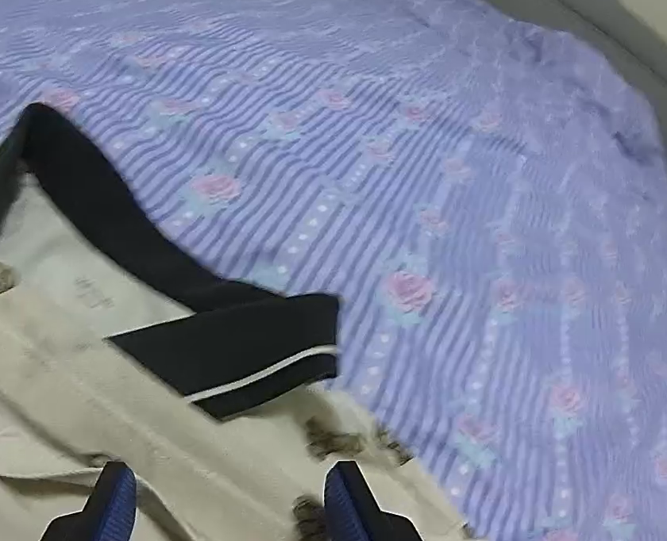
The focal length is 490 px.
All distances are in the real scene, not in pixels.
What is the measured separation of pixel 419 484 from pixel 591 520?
0.099 meters

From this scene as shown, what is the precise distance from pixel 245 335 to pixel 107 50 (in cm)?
26.3

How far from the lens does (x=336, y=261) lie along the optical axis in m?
0.219

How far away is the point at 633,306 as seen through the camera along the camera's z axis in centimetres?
33.6

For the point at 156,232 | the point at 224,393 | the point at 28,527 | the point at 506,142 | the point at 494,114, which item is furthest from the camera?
the point at 494,114

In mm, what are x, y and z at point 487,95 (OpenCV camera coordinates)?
(209, -231, 596)

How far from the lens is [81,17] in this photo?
13.68 inches

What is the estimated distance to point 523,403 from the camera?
21.5 centimetres

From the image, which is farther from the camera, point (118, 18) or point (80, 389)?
point (118, 18)

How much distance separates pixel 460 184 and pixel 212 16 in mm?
290

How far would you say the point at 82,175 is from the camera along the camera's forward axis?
0.579ft

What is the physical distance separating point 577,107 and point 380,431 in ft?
3.142

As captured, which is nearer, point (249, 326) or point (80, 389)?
point (80, 389)

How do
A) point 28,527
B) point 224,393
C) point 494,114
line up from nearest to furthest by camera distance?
point 28,527 → point 224,393 → point 494,114

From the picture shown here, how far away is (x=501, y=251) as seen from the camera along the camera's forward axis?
0.989 feet

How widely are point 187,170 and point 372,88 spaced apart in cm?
22.8

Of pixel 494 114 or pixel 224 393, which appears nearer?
pixel 224 393

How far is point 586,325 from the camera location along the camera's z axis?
0.930 ft

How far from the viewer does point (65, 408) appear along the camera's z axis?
121 millimetres

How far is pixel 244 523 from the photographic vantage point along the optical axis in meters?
0.120

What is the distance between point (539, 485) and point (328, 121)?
0.250 meters

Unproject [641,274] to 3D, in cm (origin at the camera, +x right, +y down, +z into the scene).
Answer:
(29.5, -0.8, 39.8)

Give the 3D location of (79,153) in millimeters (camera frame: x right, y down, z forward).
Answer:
(-100, -51, 176)
